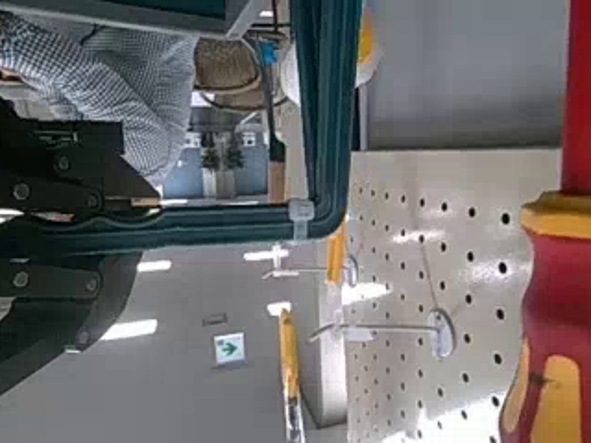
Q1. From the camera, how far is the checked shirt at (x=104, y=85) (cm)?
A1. 88.4 cm

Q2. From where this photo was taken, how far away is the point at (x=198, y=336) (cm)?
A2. 305.9 cm

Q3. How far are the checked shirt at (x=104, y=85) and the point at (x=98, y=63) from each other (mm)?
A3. 45 mm

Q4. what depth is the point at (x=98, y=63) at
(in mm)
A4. 872 mm

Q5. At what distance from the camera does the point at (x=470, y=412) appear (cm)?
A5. 26.5 cm

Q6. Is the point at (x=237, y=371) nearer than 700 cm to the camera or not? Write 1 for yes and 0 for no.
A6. 1

